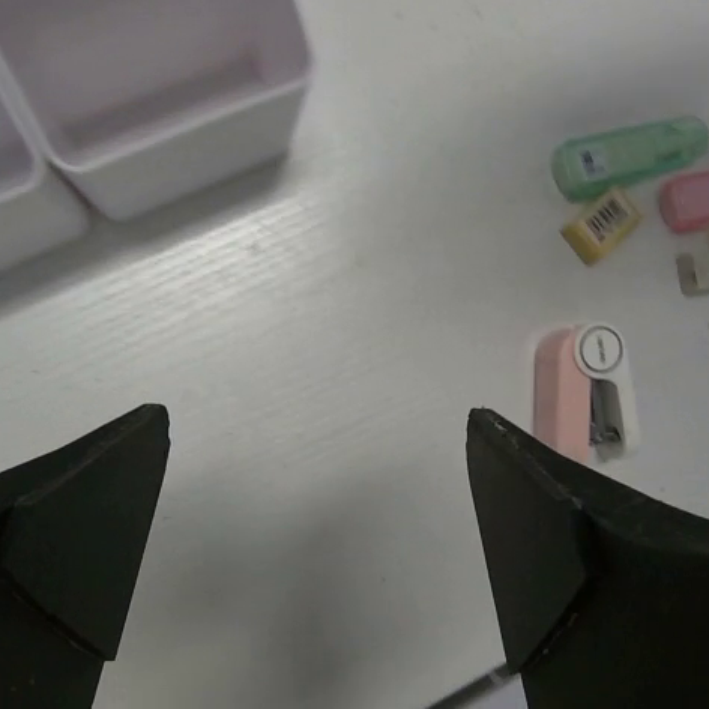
- physical length of the yellow eraser at [609, 220]: 3 cm
- the yellow eraser at [609, 220] est. width: 2 cm
- the yellow eraser at [609, 220] distance from viewpoint: 28 cm
